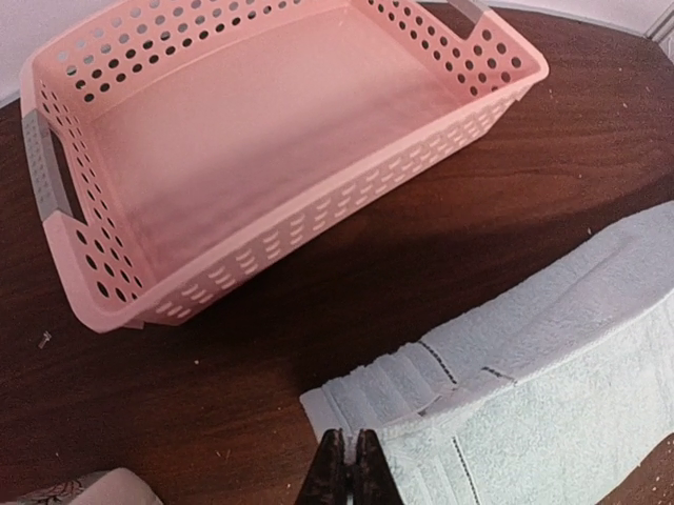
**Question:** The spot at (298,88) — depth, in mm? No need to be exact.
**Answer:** 248mm

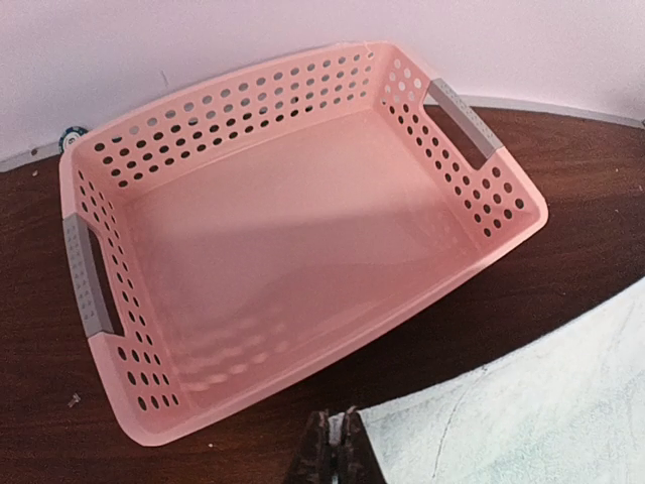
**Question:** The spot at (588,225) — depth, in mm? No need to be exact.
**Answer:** 311mm

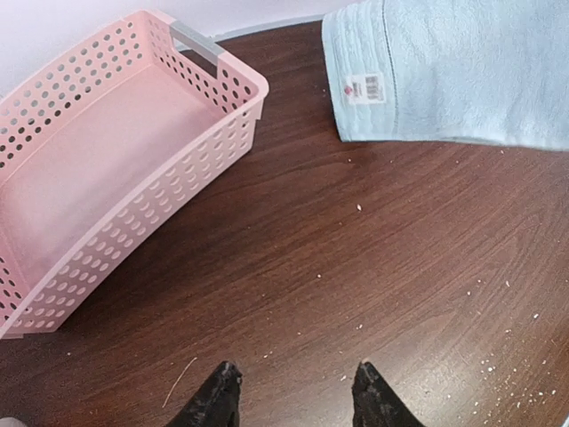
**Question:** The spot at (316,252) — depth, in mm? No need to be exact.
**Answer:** 266mm

